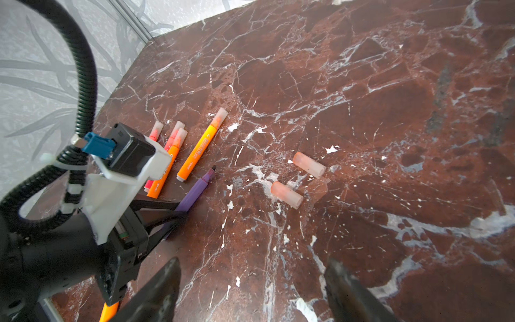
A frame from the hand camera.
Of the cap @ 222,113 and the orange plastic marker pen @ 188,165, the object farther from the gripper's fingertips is the cap.
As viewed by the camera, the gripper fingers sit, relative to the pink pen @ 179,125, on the right.
